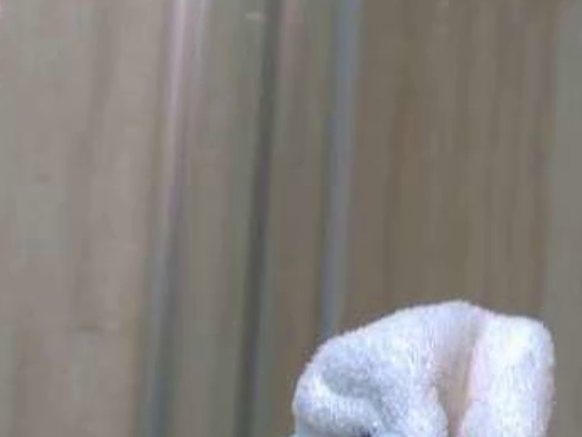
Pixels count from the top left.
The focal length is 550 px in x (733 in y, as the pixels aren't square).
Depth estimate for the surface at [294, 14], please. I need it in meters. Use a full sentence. The camera depth at the surface at [294, 14] is 0.952 meters.
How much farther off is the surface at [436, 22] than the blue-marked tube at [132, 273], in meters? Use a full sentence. I can't tell, because I don't see any blue-marked tube.
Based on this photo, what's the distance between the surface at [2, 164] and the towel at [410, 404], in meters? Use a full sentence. The surface at [2, 164] and the towel at [410, 404] are 0.724 meters apart.
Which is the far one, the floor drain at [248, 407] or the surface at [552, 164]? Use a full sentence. There isn't a floor drain in this view.
